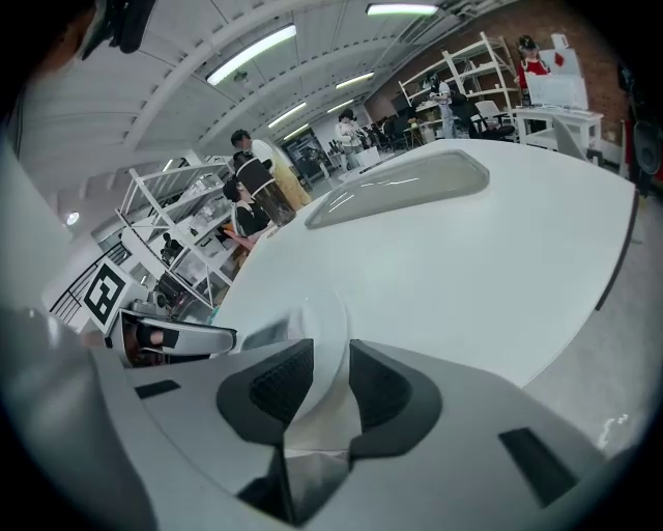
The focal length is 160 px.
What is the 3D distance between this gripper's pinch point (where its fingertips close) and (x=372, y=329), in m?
0.042

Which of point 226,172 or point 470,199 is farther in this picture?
point 226,172

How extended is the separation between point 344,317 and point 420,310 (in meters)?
0.065

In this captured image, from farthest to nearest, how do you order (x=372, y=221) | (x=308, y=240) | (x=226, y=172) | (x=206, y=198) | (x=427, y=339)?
(x=226, y=172) > (x=206, y=198) > (x=308, y=240) > (x=372, y=221) > (x=427, y=339)

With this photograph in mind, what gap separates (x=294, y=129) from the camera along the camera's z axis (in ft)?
14.176

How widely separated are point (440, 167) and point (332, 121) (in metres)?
6.052

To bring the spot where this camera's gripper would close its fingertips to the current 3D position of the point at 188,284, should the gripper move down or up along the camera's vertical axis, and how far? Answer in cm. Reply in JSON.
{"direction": "down", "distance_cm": 21.8}

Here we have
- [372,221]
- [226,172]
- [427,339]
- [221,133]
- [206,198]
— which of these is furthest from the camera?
[226,172]

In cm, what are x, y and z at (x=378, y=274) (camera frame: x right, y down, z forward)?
(4.9, 1.2, 15.6)

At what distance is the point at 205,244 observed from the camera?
1437mm

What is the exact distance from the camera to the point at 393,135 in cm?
352.4

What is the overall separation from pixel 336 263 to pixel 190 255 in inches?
76.40

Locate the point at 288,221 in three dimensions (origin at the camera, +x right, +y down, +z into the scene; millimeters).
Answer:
(-139, -133, 494)

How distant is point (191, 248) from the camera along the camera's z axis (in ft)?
3.966

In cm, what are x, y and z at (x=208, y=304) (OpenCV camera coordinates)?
(-153.6, 53.1, 164.3)

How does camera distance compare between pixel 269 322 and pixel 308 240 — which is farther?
pixel 308 240

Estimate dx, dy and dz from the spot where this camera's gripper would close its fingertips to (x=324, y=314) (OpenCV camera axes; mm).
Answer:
(1, 0, 45)

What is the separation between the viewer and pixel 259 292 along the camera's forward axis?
0.835ft

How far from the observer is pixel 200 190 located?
71.55 inches

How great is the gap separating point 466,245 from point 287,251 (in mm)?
298

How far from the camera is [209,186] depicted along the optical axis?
1935mm

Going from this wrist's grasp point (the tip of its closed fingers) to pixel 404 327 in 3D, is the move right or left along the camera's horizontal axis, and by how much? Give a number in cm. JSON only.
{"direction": "right", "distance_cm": 6.2}

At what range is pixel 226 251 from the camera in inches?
67.19

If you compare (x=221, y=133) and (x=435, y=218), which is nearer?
(x=435, y=218)

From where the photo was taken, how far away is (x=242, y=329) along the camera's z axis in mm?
204

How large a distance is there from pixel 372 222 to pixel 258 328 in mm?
223

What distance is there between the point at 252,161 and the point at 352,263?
0.436 metres
